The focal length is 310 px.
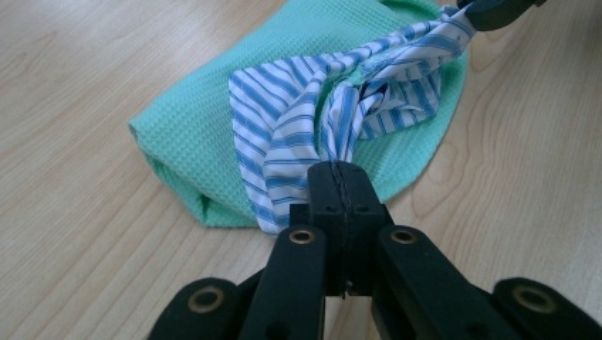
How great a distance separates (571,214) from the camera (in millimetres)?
133

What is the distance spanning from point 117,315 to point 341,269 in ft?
0.357

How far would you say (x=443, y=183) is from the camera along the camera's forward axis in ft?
0.475

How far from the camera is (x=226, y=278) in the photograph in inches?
5.26

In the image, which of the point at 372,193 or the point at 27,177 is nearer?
the point at 372,193

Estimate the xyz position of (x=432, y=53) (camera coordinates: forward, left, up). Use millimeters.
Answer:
(117, -50, 45)

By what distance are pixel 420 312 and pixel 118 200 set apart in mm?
153

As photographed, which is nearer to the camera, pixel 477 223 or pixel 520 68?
pixel 477 223

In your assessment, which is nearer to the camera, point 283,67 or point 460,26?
point 460,26

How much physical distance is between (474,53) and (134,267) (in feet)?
0.706

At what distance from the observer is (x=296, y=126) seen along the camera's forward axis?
119mm

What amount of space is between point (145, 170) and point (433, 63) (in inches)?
5.84

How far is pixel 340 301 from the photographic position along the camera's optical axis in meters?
0.125

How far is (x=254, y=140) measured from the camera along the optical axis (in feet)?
0.432

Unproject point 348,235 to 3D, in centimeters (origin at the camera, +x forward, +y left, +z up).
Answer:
(7.8, -1.2, -1.7)

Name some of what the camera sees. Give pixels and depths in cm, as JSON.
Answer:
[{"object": "blue-and-white striped cloth", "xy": [284, 133], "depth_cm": 12.3}, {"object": "green waffle-weave cloth", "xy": [213, 121], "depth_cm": 12.9}]

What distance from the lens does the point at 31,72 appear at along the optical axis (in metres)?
0.206

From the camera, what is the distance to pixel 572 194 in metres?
0.137
